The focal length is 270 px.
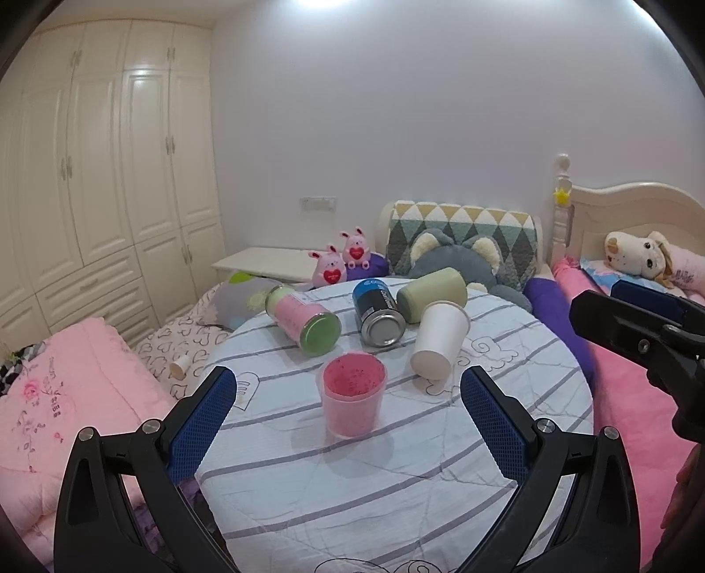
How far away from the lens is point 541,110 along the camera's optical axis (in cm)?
79.1

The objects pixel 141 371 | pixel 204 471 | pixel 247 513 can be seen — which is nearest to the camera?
pixel 247 513

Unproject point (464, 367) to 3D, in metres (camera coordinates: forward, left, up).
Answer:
(0.331, -0.159, -0.104)

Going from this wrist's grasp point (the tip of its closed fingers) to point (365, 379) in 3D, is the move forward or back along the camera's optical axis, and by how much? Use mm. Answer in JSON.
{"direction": "forward", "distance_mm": 147}

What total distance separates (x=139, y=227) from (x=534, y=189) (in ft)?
7.521

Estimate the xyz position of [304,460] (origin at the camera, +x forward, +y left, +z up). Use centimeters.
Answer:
(22.6, 4.1, -16.7)

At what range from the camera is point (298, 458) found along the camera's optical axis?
0.228 metres

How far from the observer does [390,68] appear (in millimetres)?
1032

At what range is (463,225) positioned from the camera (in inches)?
42.29

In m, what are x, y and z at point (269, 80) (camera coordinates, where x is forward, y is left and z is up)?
(1.340, 0.500, 1.365)

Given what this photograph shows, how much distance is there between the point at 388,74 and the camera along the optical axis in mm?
1054

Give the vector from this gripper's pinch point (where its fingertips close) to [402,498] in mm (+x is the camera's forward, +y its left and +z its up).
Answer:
(51, -49, -147)

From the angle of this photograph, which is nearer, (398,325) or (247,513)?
(247,513)

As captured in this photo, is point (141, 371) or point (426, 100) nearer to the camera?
point (141, 371)

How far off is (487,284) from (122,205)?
2.060m

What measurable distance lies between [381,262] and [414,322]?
2.494ft

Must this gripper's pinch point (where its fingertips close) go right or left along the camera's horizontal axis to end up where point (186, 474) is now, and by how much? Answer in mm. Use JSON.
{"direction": "left", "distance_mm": 50}

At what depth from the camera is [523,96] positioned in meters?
0.802

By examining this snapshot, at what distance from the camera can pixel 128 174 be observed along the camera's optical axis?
1.223 meters

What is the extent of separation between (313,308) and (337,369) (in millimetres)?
121

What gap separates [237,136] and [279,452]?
2025 millimetres

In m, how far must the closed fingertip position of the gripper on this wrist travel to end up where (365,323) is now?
0.250

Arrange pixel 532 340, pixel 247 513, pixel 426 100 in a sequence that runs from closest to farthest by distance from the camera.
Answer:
1. pixel 247 513
2. pixel 532 340
3. pixel 426 100

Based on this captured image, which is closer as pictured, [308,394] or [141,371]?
[308,394]

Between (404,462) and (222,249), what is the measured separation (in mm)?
2232

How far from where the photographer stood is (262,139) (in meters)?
1.555

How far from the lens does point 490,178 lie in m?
1.071
